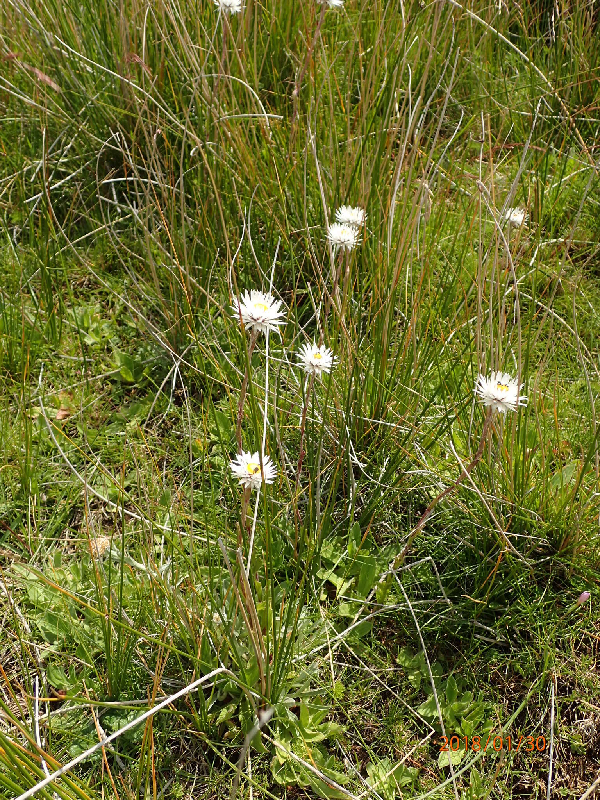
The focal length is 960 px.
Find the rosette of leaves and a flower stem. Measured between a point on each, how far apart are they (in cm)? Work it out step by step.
Rosette of leaves: pixel (450, 705), depth ~ 66.6 cm
Flower stem: pixel (302, 451), depth ~ 61.7 cm
Gap across the image ~ 20.7 cm
Depth gap = 66.6 - 61.7 = 4.9 cm
Total distance = sqrt(gap across the image**2 + depth gap**2) = sqrt(20.7**2 + 4.9**2) = 21.3 cm
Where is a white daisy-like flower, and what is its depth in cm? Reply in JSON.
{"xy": [258, 311], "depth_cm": 61.3}
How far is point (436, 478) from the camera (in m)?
0.745
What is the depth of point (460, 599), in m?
0.713
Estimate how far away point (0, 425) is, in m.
0.798
